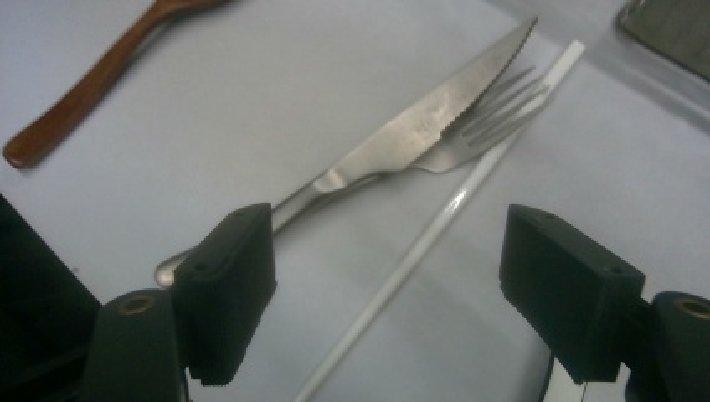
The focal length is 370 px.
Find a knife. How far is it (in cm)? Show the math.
Position in the image: (411, 133)
Opposite edges: (398, 116), (424, 151)
Size in the image = sqrt((424 - 398)**2 + (151 - 116)**2) = 44 px
True size ~ 2.0 cm
Distance = focal length * true size / size in the image = 370 * 2.0 / 44 = 16.8 cm
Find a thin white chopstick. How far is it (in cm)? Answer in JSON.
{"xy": [568, 59], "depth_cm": 18.1}
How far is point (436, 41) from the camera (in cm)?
18.7
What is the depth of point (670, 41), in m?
0.172
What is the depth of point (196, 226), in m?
0.174
